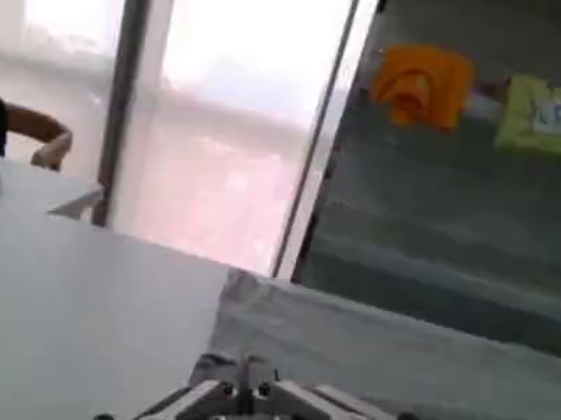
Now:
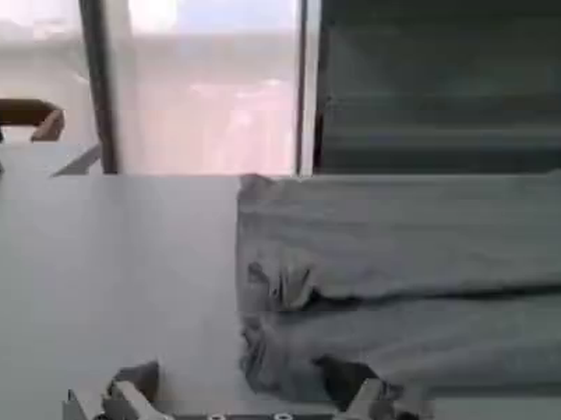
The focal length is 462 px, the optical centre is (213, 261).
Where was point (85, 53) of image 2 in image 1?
[111, 83]
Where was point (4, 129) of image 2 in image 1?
[10, 134]
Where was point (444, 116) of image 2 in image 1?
[425, 248]
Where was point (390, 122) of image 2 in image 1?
[376, 239]
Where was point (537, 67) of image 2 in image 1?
[514, 226]
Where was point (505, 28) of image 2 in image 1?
[494, 185]
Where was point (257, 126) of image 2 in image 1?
[252, 203]
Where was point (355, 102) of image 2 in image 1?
[348, 210]
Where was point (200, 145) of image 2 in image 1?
[193, 205]
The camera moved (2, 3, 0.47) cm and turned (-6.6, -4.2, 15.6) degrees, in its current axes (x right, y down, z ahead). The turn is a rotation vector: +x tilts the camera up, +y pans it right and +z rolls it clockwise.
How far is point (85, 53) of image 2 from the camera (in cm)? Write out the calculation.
In image 1: (111, 83)
Lens distortion: small
Without the rotation = (111, 83) rotated by (6.6, 4.2, -15.6) degrees = (89, 55)
Disparity in x = 89 − 85 = 4 px, too small to triangulate
Depth by eye ≈ 159.3 cm
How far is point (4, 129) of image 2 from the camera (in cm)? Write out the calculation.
In image 1: (10, 134)
Lens distortion: small
Without the rotation = (10, 134) rotated by (6.6, 4.2, -15.6) degrees = (10, 136)
Disparity in y = 136 − 129 = 7 px, too small to triangulate
Depth by eye ≈ 164.8 cm
